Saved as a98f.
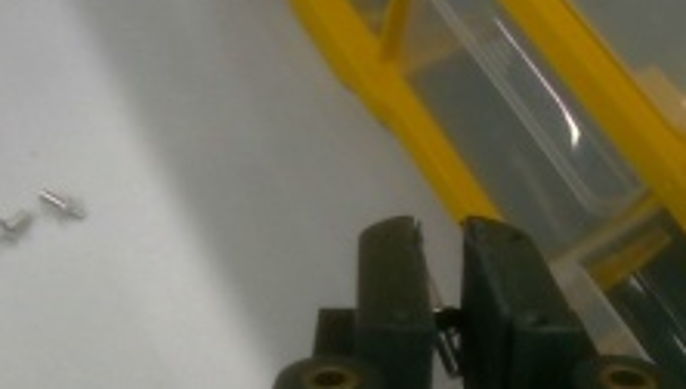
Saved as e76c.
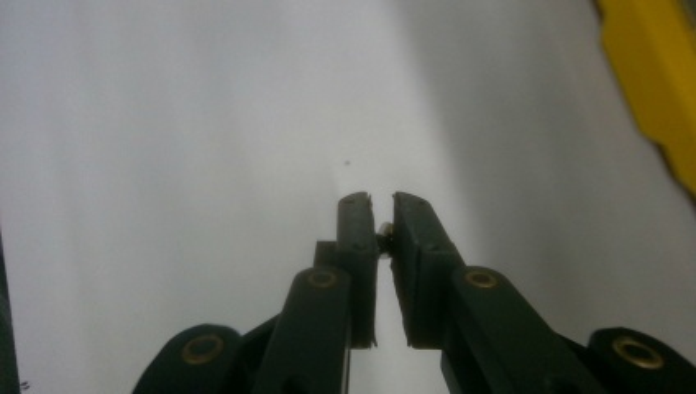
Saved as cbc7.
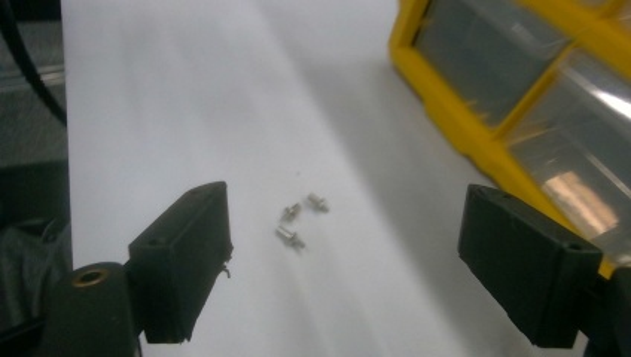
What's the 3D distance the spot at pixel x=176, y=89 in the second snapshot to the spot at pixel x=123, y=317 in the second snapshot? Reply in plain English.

My estimate is 10.0 cm.

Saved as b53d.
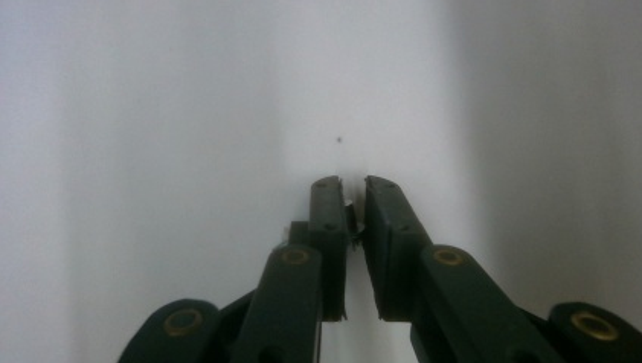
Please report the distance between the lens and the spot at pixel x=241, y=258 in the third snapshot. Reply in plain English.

About 19.1 cm from the camera.

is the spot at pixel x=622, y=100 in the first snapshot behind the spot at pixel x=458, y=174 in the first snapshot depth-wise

No.

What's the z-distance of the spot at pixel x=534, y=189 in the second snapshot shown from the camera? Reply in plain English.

15.7 cm from the camera.

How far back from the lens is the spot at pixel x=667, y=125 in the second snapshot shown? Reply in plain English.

It's roughly 14.8 cm from the lens.

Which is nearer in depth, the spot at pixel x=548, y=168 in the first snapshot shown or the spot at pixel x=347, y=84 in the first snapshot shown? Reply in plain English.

Should be the spot at pixel x=548, y=168 in the first snapshot shown.

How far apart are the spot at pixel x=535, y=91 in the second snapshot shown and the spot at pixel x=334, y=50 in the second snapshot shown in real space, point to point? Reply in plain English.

About 9.6 cm, straight-line.

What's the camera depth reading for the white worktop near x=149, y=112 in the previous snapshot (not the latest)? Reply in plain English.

The depth is 24.3 cm.

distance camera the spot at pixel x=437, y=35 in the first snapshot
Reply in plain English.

It's roughly 25.8 cm from the lens.

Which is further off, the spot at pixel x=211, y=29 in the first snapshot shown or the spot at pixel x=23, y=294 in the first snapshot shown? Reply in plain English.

My answer is the spot at pixel x=211, y=29 in the first snapshot shown.

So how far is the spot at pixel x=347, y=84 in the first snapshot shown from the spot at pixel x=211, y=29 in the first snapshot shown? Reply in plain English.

Approximately 7.0 cm.

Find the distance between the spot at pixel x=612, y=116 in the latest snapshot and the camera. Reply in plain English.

11.6 cm.

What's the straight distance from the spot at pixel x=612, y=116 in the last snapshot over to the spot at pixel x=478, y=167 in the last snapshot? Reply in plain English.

Best guess: 5.2 cm.

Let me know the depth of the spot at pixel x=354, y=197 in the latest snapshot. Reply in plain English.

Maybe 9.9 cm.

